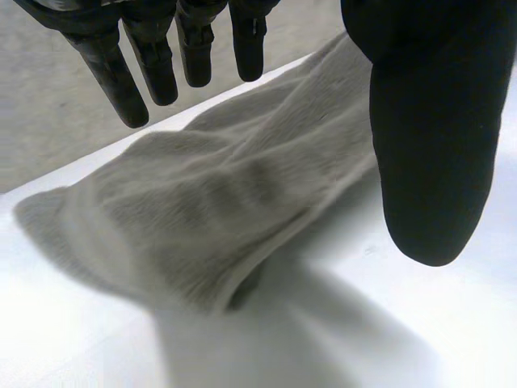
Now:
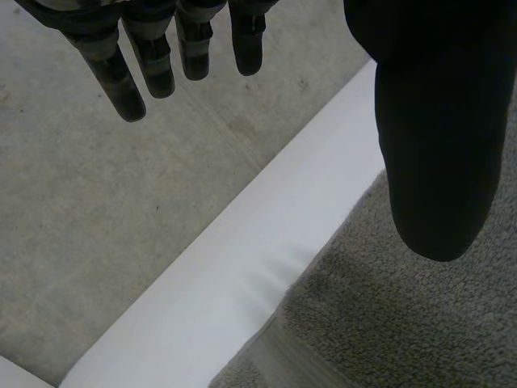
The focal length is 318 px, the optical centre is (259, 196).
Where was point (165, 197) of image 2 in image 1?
[74, 98]
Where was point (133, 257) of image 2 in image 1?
[20, 146]
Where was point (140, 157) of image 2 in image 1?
[58, 45]
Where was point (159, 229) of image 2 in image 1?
[58, 128]
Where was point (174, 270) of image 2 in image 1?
[61, 173]
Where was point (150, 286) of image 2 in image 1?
[31, 181]
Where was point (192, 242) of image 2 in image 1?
[91, 153]
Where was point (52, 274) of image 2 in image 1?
out of view
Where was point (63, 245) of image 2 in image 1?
out of view
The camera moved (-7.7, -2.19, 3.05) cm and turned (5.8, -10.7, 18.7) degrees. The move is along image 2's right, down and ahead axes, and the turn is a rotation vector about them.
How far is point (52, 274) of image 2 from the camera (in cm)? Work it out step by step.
Same point in image 1: out of view, so can't triangulate
Depth by eye ~ 56.6 cm
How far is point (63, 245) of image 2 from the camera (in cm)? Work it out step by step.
Same point in image 1: out of view, so can't triangulate
Depth by eye ~ 56.8 cm
